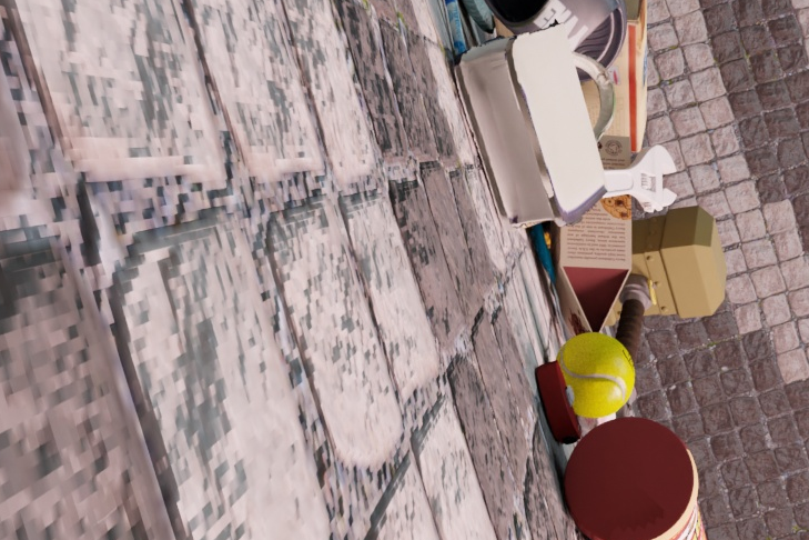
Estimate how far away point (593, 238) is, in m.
0.993
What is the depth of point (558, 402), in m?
0.708
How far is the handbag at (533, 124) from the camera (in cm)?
82.9
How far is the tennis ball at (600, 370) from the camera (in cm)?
80.8
